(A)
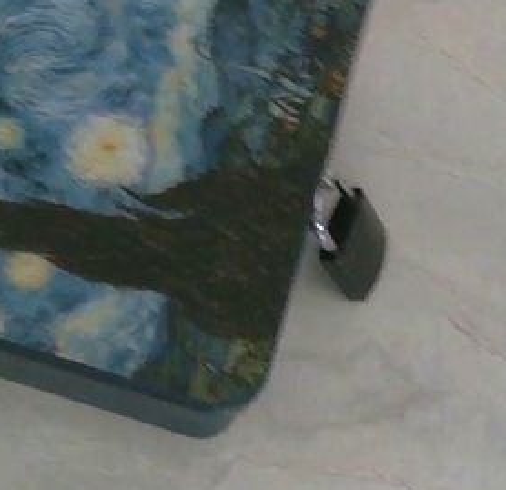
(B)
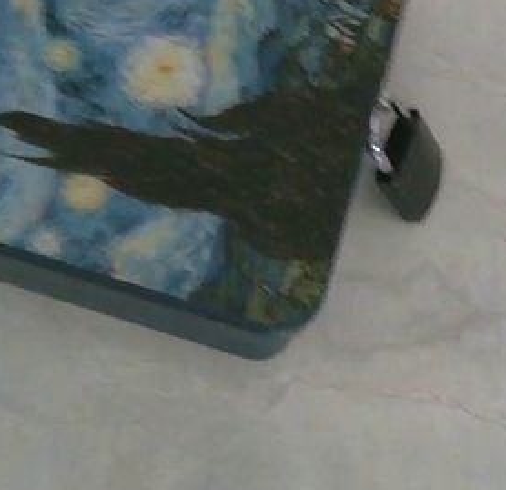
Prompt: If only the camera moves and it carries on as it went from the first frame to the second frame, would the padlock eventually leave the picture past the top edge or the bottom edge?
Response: the top edge

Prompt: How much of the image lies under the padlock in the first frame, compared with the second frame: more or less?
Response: less

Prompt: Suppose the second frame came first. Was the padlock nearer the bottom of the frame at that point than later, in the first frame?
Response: no

